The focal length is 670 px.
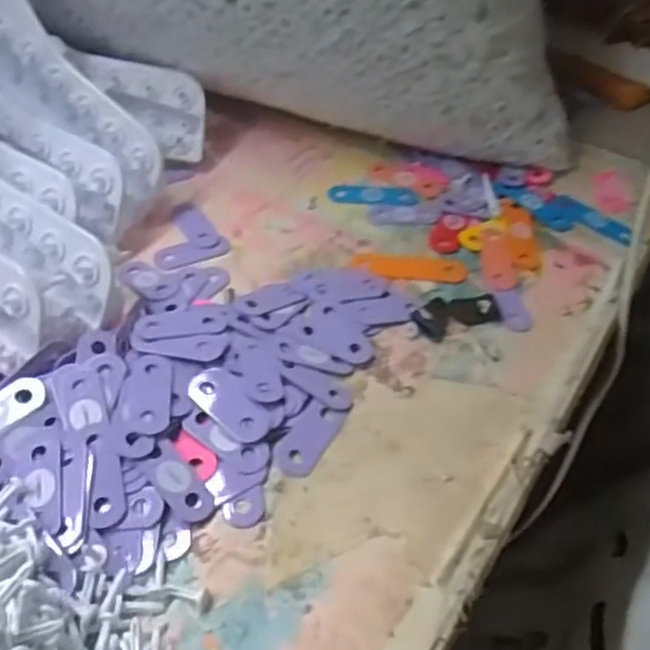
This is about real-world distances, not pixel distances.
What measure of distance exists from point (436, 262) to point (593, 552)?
0.370 metres

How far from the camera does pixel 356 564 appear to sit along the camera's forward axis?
0.356 metres

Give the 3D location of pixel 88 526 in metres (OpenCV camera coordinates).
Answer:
(-0.122, 0.104, 0.348)

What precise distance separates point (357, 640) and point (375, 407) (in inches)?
5.58

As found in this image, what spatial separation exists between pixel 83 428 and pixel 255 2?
324 mm

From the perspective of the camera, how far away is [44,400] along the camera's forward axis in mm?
382

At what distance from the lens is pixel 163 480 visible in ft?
1.213

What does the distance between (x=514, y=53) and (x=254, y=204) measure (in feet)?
0.808

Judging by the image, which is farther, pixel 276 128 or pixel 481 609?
pixel 481 609

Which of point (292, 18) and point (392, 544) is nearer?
point (392, 544)

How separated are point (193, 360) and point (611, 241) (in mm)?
362

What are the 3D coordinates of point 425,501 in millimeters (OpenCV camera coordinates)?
(57, 100, 382)

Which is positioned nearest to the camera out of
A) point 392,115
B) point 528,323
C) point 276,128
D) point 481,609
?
point 528,323

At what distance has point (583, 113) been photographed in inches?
28.61

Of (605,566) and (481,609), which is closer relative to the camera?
(605,566)

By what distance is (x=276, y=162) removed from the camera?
60.2 cm

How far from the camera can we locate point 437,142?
0.580 m

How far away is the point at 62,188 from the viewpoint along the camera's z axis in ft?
1.480

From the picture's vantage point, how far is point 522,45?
0.556 meters

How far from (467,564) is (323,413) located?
0.120 meters

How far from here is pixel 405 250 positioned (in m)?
0.532

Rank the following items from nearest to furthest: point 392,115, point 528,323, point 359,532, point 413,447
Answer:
point 359,532
point 413,447
point 528,323
point 392,115

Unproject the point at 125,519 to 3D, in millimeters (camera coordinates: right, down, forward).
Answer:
(-105, 103, 355)
